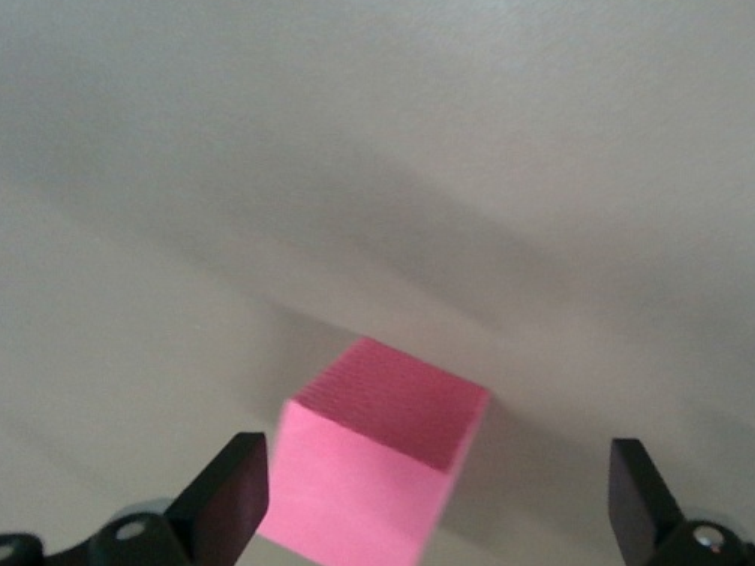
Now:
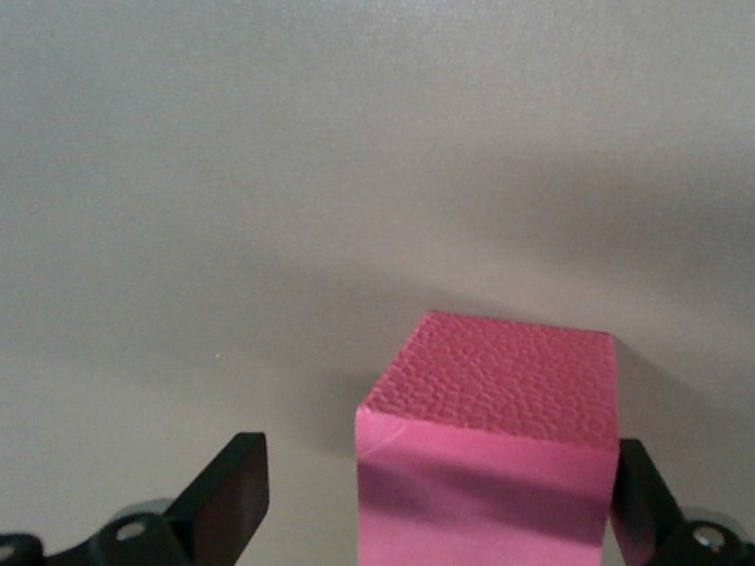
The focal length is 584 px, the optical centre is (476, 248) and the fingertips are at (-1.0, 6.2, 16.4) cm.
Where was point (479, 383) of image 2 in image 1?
[379, 403]
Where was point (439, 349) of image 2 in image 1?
[360, 369]
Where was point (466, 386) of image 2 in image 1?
[369, 403]
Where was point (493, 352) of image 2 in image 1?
[398, 381]
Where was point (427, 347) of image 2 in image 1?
[352, 365]
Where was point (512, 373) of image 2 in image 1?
[405, 400]
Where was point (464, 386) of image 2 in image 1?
[368, 402]
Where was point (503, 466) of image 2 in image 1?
[377, 468]
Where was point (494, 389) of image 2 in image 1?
[388, 410]
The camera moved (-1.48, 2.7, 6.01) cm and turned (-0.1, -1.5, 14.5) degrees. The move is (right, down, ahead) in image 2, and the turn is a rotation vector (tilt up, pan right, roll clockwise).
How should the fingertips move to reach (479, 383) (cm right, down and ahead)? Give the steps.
In image 1: (379, 403)
Lens distortion: small
Corrected for the turn = (379, 403) rotated by (0.1, 1.5, -14.5) degrees = (436, 419)
Disparity in x = 436 - 479 = -43 px
Pixels from centre = 436 - 476 = -40 px
Depth = (focal length * move right - pixels from centre * move ahead) / disparity = (584 * (-1.48) - (-40) * 6.01) / (-43) = (-864.32 - (-240.4)) / (-43) = -623.92 / (-43) = 14.5 cm
Right of the camera = (x - centre x) * depth / focal length = (479 - 476) * 14.5 / 584 = 0.1 cm
Down from the camera = (y - centre y) * depth / focal length = (383 - 248) * 14.5 / 584 = 3.4 cm
From the fingertips = (right, down, depth) - fingertips = (0.1, 3.4, 14.5) - (-1.0, 6.2, 16.4) = (1.1, -2.8, -1.9) cm
Is that point where the fingertips would close? no
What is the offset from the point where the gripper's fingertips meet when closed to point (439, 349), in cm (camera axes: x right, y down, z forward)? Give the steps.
In image 1: (360, 369)
Lens distortion: small
Corrected for the turn = (360, 369) rotated by (0.1, 1.5, -14.5) degrees = (409, 391)
Disparity in y = 391 - 349 = 42 px
Pixels from centre = 391 - 248 = 143 px
Depth = (focal length * move down - pixels from centre * move ahead) / disparity = (584 * 2.7 - 143 * 6.01) / 42 = (1576.8 - 859.43) / 42 = 717.37 / 42 = 17.1 cm
Right of the camera = (x - centre x) * depth / focal length = (439 - 476) * 17.1 / 584 = -1.1 cm
Down from the camera = (y - centre y) * depth / focal length = (349 - 248) * 17.1 / 584 = 3.0 cm
From the fingertips = (right, down, depth) - fingertips = (-1.1, 3.0, 17.1) - (-1.0, 6.2, 16.4) = (-0.1, -3.2, 0.7) cm
Is that point where the fingertips would close? no
